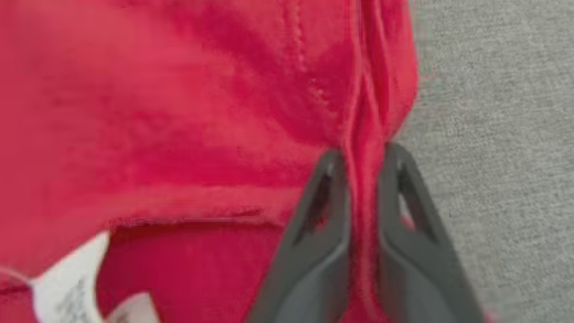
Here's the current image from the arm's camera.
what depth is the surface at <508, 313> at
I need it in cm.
approx. 13.6 cm
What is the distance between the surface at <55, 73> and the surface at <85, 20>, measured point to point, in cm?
approx. 1.6 cm
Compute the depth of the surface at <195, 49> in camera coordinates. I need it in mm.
approx. 137 mm
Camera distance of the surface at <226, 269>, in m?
approx. 0.128 m
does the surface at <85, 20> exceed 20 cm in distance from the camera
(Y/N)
N
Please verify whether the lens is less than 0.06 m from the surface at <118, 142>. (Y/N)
N
